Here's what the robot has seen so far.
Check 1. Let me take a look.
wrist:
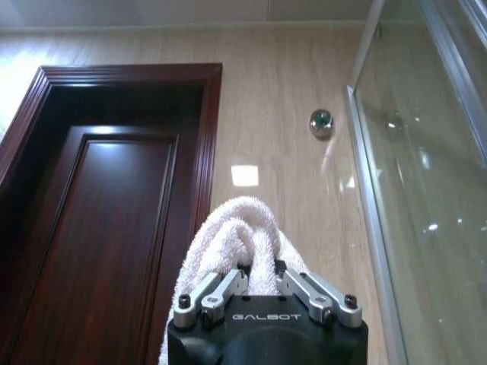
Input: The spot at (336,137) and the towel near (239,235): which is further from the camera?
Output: the spot at (336,137)
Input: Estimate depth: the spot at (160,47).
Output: 1214 mm
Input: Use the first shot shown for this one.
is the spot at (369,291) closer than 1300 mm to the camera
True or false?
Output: true
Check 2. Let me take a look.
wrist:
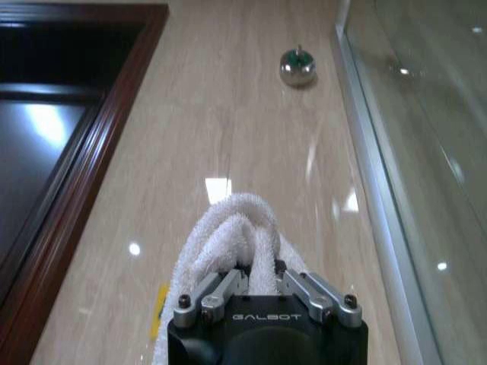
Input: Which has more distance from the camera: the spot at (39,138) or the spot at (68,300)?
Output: the spot at (39,138)
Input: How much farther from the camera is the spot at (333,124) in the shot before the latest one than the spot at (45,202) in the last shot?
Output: 350 mm
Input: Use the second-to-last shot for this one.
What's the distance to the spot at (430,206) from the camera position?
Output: 582 mm
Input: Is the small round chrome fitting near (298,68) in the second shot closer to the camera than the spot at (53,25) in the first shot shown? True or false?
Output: true
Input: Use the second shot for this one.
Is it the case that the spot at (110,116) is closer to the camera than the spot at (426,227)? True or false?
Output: false
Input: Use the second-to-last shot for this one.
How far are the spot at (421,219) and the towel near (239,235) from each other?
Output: 627 mm
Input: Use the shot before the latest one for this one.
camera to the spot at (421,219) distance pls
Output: 618 mm
